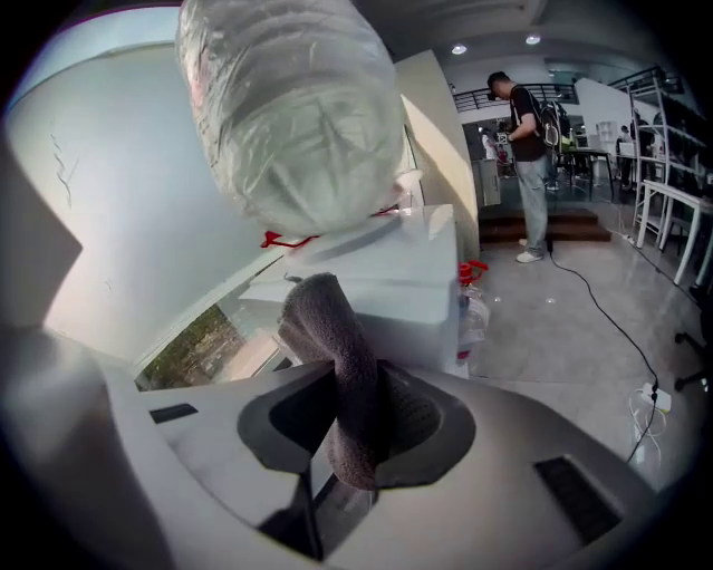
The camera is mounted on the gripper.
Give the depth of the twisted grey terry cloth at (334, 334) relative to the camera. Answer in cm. 9.3cm
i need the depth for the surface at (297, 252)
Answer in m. 0.210m
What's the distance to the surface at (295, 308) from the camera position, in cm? 10.0cm
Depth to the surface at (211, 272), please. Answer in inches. 19.3in
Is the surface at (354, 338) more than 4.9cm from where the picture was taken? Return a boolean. true
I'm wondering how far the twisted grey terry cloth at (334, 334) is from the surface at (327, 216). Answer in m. 0.125m
